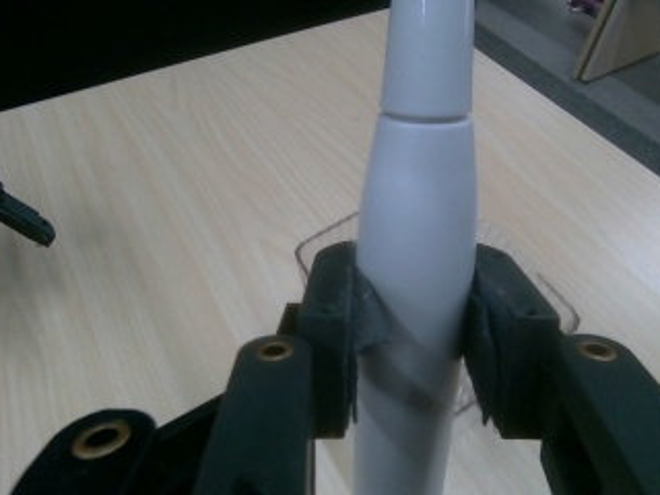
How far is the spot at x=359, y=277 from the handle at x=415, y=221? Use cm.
~1.7cm

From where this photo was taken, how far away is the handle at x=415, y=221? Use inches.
~3.2in

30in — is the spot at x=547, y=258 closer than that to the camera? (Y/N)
Y

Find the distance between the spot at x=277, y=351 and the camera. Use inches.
~2.9in

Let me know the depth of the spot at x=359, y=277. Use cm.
~9.0cm

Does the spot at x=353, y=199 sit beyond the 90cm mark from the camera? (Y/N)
N

